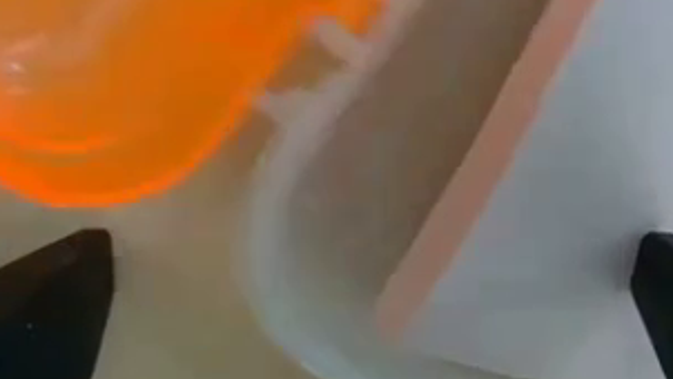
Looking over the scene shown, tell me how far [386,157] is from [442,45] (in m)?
0.021

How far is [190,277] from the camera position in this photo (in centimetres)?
11.2

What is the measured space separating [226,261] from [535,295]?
1.85 inches

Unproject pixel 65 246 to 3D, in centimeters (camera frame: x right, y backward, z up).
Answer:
(-3.8, -9.9, -0.8)

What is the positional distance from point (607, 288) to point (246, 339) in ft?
0.184

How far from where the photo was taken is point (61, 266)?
0.093 m

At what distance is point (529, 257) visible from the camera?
0.107m

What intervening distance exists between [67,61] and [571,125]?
0.075 metres

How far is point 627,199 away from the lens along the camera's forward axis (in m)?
0.108

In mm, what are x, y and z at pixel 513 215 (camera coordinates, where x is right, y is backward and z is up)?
(25, -103, -3)

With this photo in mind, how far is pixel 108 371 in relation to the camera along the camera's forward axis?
10.9 cm

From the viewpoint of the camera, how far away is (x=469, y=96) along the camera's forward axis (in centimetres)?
12.1

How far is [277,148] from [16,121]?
0.131 ft

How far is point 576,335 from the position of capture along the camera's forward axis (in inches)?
4.50

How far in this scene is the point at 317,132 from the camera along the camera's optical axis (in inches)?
4.56

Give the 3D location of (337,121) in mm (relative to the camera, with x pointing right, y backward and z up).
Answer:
(0, -117, 11)

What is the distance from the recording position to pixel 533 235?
0.346 feet
